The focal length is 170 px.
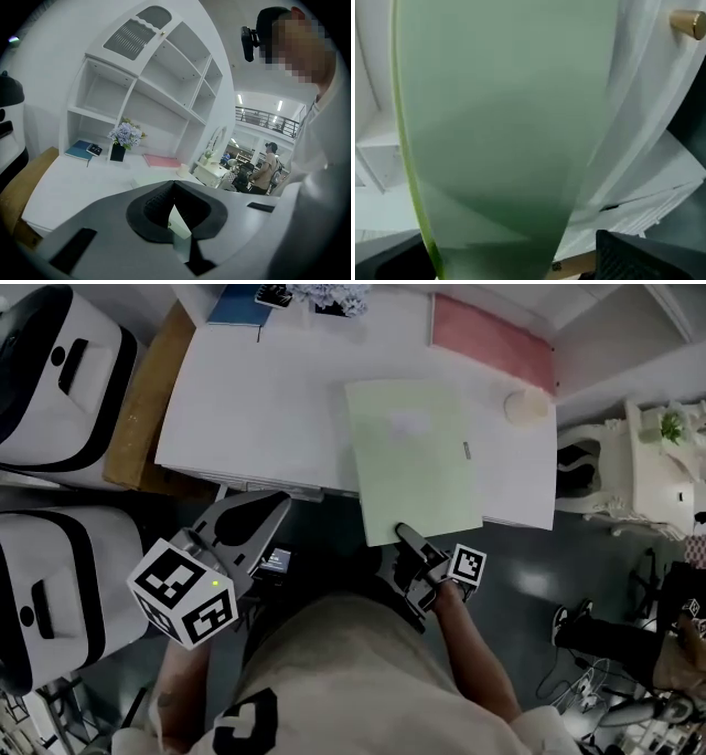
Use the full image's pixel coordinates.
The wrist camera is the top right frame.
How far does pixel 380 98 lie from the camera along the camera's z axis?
569mm

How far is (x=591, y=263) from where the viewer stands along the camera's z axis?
2.102ft

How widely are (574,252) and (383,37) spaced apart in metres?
1.06

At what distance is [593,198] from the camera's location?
25.8 cm

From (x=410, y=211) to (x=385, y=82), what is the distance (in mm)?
554

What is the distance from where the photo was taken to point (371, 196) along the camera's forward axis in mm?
570

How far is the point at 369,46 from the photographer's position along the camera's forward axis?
0.44m

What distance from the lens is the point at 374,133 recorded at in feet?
1.56

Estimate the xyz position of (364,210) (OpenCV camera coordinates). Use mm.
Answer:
(-759, 311, 540)

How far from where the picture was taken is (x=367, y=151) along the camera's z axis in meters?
0.48

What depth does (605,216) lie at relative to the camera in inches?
12.88

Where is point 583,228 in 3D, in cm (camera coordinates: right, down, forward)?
(12.1, 19.8, 34.9)

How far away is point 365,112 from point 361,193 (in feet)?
1.28

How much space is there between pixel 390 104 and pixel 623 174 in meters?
0.85
